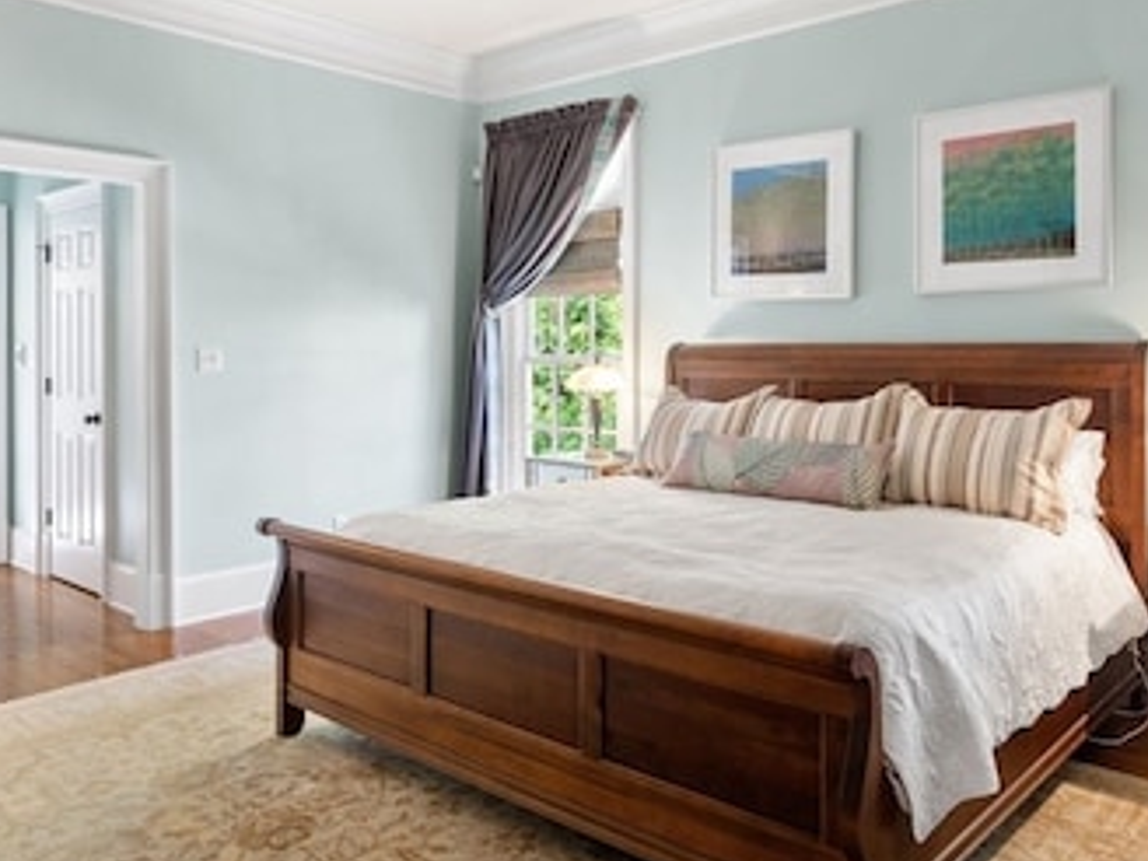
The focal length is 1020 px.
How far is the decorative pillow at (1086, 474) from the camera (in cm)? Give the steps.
Edge pixels: (1087, 429), (1078, 518)
Real span ≈ 30.2 cm
Span in pixels = √((1087 - 1078)² + (518 - 429)²) = 89 px
Distance from the camera = focal length · real span / span in pixels = 1020 · 30.2 / 89 = 346.1 cm
